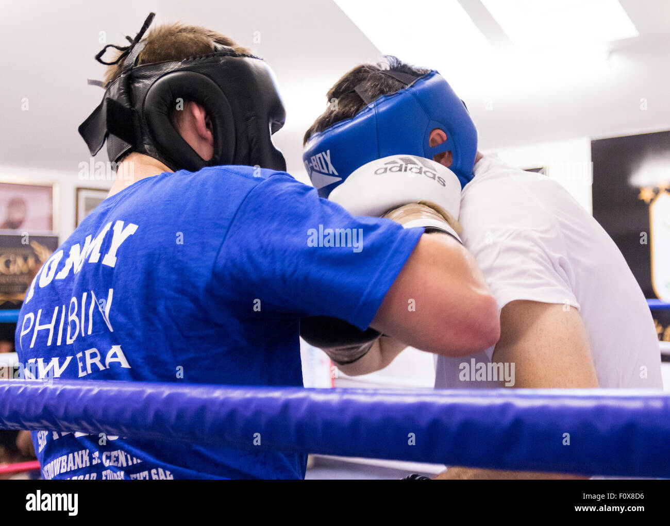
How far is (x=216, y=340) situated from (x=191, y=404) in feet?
0.60

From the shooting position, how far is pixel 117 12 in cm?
320

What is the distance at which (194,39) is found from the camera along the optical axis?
1.04m

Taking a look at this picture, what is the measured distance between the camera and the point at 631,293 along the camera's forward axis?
2.97 ft

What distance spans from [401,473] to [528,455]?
364 centimetres

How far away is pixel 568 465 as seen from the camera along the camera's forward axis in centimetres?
42

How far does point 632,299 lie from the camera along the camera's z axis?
2.96 feet

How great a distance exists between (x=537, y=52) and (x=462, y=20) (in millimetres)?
708

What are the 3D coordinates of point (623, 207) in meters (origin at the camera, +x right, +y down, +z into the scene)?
(2.65, -0.51, 4.99)

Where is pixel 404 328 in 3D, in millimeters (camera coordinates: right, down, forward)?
(82, 78, 639)

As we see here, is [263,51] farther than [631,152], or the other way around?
[631,152]

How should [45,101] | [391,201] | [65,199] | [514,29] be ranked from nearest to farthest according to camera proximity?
[391,201] < [514,29] < [45,101] < [65,199]

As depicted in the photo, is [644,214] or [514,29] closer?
[514,29]

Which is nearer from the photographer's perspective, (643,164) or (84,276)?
(84,276)

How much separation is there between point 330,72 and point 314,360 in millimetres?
2382

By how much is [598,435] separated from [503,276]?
1.44 feet

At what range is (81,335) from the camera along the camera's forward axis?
75 centimetres

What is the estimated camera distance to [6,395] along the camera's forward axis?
26.3 inches

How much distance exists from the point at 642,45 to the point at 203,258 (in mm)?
3896

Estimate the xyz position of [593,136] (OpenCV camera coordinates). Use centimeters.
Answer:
(249, -122, 523)

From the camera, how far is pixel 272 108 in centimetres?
105

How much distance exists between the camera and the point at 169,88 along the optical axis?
95cm

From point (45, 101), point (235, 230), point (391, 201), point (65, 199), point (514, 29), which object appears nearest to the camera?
point (235, 230)
